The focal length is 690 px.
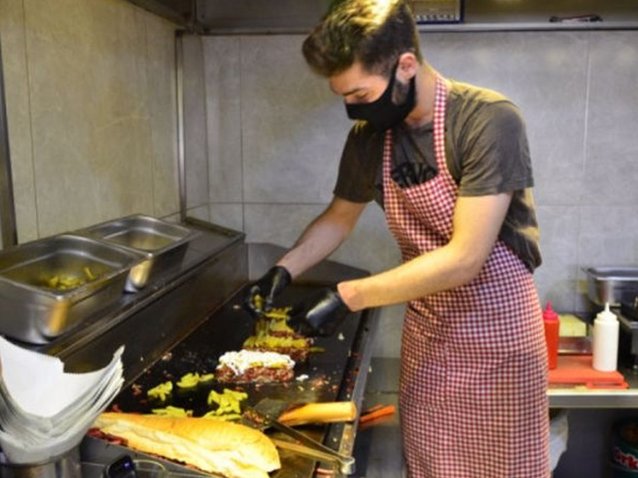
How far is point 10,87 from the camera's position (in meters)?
1.67

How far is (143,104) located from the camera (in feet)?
7.99

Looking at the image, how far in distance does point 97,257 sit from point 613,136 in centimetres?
212

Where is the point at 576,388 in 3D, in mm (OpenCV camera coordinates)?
(853, 496, 2266)

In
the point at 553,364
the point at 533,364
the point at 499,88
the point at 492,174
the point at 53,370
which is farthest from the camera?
the point at 499,88

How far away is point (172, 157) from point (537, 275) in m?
1.60

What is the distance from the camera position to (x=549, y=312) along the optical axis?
2380 millimetres

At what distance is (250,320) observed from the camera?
7.38 ft

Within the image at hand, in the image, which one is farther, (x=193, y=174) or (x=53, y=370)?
(x=193, y=174)

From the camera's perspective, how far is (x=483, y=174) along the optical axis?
1.47 metres

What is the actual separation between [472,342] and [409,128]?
0.55m

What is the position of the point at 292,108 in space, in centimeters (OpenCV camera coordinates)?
(-11, -56, 293)

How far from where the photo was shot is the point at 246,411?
4.86 ft

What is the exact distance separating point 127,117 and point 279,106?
810 millimetres

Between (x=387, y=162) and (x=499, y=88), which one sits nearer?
(x=387, y=162)

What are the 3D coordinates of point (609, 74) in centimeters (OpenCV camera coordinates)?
(118, -67, 277)

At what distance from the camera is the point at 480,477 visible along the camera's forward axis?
1782mm

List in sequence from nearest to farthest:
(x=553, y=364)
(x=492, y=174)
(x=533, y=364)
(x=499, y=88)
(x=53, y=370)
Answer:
1. (x=53, y=370)
2. (x=492, y=174)
3. (x=533, y=364)
4. (x=553, y=364)
5. (x=499, y=88)

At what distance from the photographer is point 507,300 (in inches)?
66.5

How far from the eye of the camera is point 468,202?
148 cm

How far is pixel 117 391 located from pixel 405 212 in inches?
33.4

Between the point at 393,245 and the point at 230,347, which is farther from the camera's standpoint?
the point at 393,245

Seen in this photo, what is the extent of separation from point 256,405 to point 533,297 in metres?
0.76
